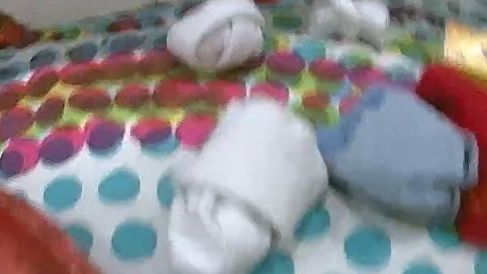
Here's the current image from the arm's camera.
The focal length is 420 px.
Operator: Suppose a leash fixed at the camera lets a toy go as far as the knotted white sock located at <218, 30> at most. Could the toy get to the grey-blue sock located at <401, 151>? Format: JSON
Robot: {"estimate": "yes"}
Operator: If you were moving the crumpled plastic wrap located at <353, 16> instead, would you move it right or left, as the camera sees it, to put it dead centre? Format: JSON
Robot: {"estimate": "left"}
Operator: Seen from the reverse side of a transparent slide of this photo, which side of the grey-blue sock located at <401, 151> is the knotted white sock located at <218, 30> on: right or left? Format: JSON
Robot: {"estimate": "right"}
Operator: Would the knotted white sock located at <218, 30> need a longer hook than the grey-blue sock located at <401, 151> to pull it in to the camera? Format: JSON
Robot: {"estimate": "yes"}
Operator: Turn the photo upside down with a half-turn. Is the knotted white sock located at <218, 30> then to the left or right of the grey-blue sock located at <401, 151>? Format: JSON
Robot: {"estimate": "right"}
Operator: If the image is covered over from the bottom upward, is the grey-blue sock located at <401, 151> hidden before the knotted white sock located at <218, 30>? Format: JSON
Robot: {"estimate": "yes"}
